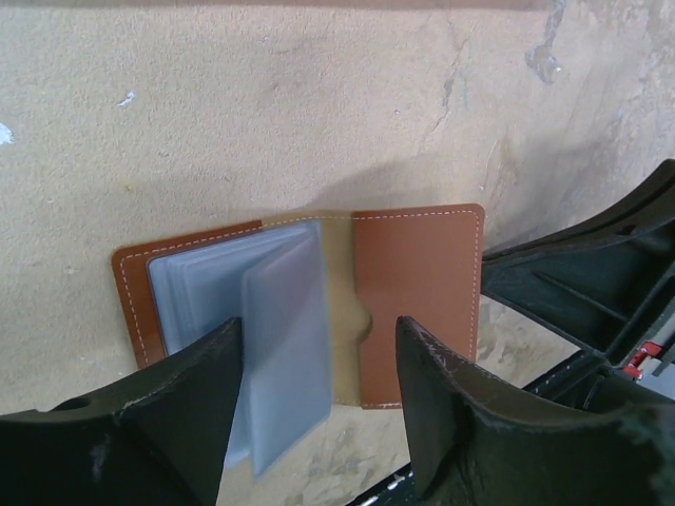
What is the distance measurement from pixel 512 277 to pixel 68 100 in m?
0.212

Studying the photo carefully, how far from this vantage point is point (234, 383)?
128 millimetres

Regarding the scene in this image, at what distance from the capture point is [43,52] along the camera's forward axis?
0.121m

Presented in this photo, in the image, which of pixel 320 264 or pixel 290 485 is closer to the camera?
pixel 320 264

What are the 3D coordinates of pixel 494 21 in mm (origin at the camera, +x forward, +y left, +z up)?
(218, -81, 126)

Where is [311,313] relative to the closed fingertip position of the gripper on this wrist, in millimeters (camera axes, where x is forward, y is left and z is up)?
(39, 6, -1)

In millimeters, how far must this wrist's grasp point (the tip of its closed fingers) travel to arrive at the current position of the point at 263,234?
49

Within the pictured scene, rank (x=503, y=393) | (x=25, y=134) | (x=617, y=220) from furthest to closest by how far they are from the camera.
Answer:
(x=617, y=220), (x=25, y=134), (x=503, y=393)

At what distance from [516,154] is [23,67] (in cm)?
24.4

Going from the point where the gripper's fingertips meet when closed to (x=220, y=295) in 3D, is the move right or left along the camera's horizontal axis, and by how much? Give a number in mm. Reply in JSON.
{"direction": "left", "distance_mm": 41}

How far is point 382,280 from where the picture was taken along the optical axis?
0.614ft

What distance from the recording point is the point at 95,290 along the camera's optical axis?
14.5 cm

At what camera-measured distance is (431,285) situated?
186 millimetres

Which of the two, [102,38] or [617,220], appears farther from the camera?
[617,220]

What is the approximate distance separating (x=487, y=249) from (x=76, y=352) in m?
0.227

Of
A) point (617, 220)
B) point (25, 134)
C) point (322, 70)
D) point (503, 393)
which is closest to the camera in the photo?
point (503, 393)

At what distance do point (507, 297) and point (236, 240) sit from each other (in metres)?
0.151

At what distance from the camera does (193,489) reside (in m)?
0.091

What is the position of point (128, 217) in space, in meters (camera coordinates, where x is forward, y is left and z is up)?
(0.145, 0.076, 0.014)

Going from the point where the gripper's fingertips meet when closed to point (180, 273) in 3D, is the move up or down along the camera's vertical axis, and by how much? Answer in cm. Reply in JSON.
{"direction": "up", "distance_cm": 1.8}

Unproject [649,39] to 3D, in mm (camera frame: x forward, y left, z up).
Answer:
(310, -234, 166)

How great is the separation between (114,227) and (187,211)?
2.5cm

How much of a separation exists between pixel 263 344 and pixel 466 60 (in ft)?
0.577

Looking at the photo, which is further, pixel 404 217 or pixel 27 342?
pixel 404 217

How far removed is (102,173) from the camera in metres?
0.137

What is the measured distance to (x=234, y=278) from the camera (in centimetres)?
16.7

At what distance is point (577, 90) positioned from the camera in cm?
27.5
